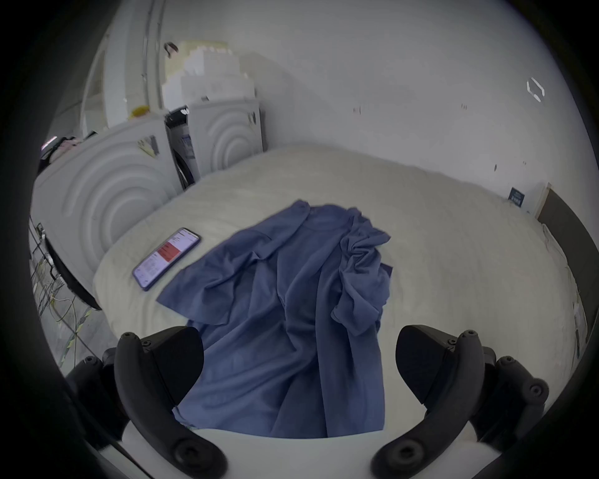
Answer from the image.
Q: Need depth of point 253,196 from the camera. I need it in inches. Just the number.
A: 18.1
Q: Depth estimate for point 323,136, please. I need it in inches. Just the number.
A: 39.5
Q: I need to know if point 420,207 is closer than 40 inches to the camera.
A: Yes.
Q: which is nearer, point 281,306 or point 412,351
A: point 412,351
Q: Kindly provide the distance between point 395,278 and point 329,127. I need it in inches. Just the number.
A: 40.7
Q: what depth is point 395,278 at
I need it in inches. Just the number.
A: 10.3
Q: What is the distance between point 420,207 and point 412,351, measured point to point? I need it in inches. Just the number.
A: 19.5
